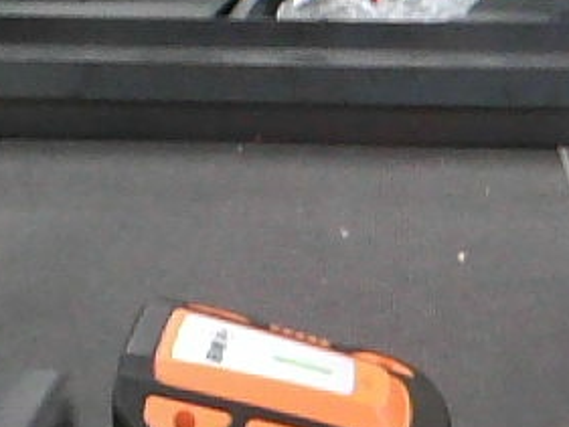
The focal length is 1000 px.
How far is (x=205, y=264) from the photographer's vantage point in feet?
2.400

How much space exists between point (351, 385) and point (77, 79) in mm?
679

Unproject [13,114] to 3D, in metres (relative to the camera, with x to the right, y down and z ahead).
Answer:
(-0.248, -0.093, 0.953)

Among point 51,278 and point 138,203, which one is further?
point 138,203

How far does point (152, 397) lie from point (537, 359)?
14.61 inches

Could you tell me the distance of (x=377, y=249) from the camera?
0.737 metres

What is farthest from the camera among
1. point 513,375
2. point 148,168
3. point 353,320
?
point 148,168

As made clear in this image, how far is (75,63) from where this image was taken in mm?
923

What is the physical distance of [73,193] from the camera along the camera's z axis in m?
0.850

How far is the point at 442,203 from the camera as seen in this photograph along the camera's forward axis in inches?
31.47

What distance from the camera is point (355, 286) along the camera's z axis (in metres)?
0.692

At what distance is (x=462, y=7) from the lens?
1.675 m

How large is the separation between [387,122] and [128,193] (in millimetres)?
239

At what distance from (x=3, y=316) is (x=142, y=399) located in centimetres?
41.9

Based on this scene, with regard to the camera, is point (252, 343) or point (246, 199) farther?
point (246, 199)

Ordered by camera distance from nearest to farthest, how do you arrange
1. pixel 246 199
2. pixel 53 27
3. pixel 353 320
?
pixel 353 320 < pixel 246 199 < pixel 53 27

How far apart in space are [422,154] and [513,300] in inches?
9.93

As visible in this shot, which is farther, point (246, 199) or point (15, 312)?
point (246, 199)

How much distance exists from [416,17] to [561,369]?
42.48 inches

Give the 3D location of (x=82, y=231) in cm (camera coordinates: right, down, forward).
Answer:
(-15.3, 1.3, 78.6)

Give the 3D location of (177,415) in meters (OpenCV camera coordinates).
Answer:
(-0.029, 0.056, 0.287)

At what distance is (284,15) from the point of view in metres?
1.613

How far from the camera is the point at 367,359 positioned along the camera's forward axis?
326 millimetres
